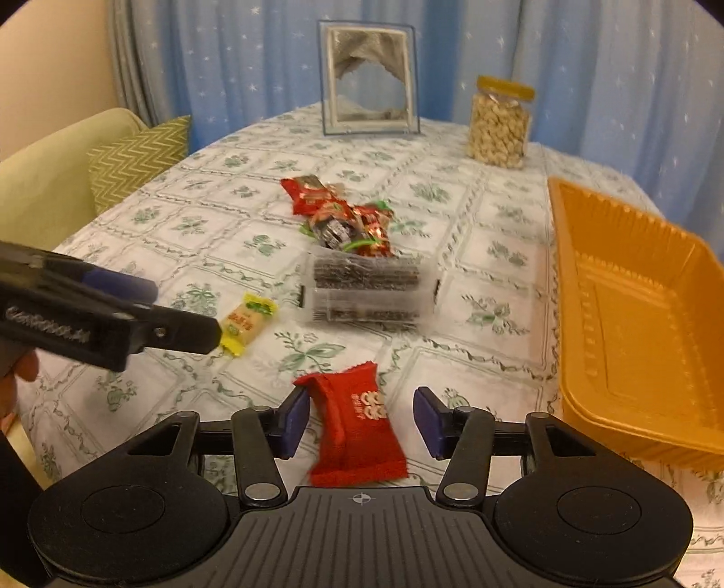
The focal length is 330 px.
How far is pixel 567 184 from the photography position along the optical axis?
0.265 metres

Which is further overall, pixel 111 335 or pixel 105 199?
pixel 105 199

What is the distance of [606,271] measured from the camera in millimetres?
270

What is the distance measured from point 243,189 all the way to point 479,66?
1.930ft

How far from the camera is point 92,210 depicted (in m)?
0.826

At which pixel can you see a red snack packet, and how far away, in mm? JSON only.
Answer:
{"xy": [358, 425], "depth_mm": 127}

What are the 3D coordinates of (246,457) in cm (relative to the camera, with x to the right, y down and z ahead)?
(-2.6, 3.2, 6.8)

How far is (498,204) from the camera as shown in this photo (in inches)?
13.91

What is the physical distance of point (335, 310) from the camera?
20.7 centimetres

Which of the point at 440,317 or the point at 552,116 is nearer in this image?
the point at 440,317

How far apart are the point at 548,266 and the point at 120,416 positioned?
351 millimetres

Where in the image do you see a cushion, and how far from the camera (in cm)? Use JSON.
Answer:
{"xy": [135, 158], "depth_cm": 78.1}

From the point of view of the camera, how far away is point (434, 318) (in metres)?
0.225

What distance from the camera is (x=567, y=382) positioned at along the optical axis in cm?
11.1

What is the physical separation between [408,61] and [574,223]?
41.9 centimetres

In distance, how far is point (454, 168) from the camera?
42.5 centimetres

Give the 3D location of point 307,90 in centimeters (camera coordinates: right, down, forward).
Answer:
(-14.8, -63.1, 80.3)

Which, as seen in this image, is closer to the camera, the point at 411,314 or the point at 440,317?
the point at 411,314

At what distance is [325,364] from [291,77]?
940mm
